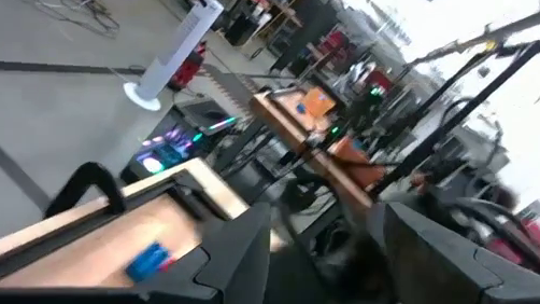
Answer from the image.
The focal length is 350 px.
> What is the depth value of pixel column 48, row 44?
239.9 cm
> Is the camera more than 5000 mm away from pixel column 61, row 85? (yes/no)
no
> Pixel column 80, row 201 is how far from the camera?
55.6 cm
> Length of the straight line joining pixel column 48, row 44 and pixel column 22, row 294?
284.2 cm
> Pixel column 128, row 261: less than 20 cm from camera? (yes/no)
no
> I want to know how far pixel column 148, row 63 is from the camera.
326.4 cm
